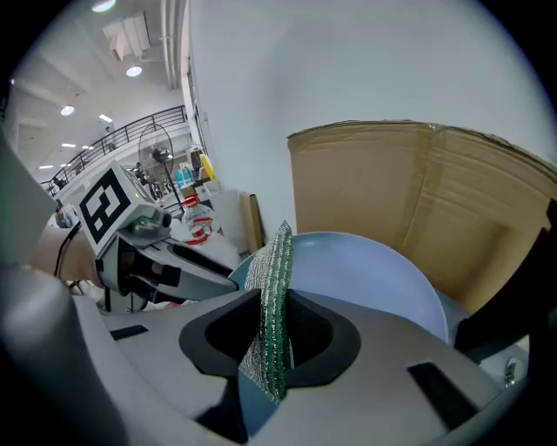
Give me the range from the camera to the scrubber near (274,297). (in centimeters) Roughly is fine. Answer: roughly 9 centimeters
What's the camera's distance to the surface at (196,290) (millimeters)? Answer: roughly 106 millimeters
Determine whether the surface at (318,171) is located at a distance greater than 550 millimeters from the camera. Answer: no
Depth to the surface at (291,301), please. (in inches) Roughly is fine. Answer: roughly 3 inches
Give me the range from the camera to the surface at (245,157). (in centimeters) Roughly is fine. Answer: roughly 61 centimeters
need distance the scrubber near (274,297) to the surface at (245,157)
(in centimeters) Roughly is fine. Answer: roughly 67 centimeters
